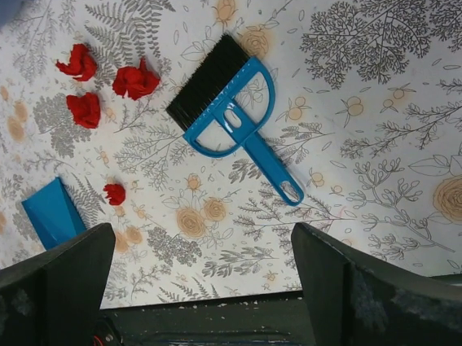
(1) If a fog effect that thickens with distance were added to this image, which of the dustpan or the handle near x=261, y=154 would stay more clearly visible?
Solution: the handle
(2) Suppose a toss meant for the dustpan hit the handle instead. Did it go wide to the right or left of the target, as seen by the camera?
Solution: right
(3) Suppose the wrist-camera picture is spun 180 degrees. Of the handle or the dustpan, which ends up closer to the image's bottom?
Solution: the handle
(4) Looking at this photo directly, which side of the picture is the dustpan on, right or left?
Solution: left
(5) Assuming they are the same real size, which would fill more of this camera's frame, the handle or the dustpan?
Solution: the handle
